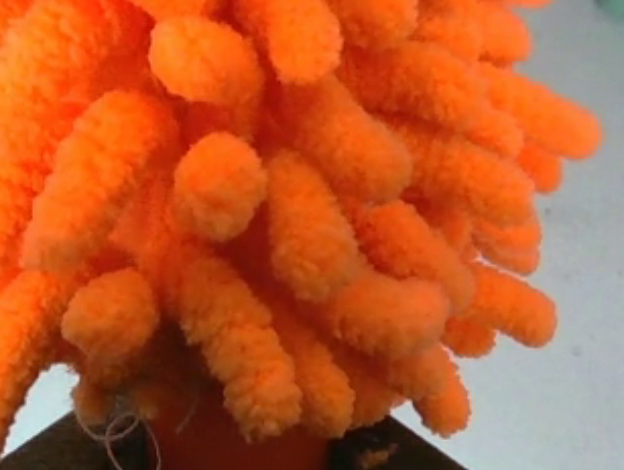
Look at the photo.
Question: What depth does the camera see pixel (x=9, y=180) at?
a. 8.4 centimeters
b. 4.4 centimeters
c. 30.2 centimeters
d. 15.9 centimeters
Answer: a

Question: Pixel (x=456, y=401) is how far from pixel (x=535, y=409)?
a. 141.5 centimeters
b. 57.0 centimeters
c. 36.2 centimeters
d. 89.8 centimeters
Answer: c

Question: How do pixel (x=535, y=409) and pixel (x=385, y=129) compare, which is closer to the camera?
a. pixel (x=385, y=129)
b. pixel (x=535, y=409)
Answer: a

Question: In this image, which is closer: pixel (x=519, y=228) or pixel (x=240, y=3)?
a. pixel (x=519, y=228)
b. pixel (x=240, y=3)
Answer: b

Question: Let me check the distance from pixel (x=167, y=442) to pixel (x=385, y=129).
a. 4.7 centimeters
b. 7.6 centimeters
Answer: a

